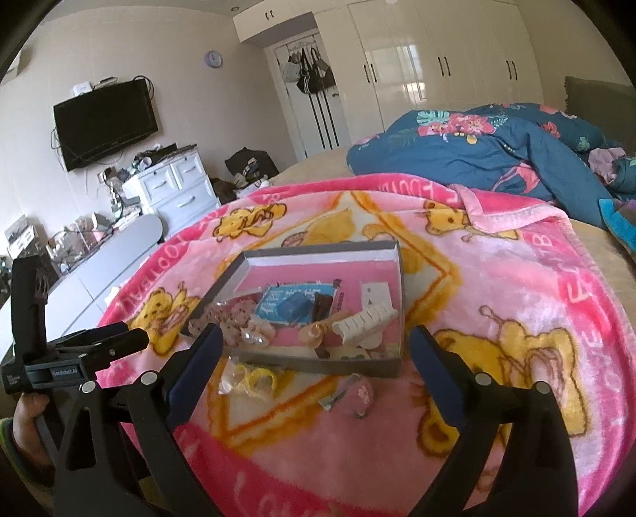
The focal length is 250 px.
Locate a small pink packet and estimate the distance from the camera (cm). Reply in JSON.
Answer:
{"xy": [353, 395], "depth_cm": 19.9}

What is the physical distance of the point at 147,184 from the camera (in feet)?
3.814

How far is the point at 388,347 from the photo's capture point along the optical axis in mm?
268

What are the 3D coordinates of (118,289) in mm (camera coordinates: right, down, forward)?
(-595, 85, 551)

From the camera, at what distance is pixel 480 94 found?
161.6 cm

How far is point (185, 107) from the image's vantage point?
5.264 ft

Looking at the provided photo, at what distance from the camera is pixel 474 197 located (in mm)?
434

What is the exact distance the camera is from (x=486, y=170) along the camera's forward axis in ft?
1.546

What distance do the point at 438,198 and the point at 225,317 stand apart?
499 mm

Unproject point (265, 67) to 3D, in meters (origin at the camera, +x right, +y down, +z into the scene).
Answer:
(-0.711, -2.716, 2.556)

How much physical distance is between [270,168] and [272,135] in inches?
38.03

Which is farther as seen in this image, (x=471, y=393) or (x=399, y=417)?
(x=399, y=417)

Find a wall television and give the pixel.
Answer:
[105,121]

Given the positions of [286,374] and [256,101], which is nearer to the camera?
[286,374]

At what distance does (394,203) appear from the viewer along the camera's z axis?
54.4cm

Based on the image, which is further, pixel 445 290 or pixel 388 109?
pixel 388 109

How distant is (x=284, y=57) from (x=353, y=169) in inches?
120.40

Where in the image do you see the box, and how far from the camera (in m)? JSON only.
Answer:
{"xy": [318, 366], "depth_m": 0.247}

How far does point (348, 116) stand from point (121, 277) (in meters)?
2.578

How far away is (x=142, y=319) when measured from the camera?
420mm
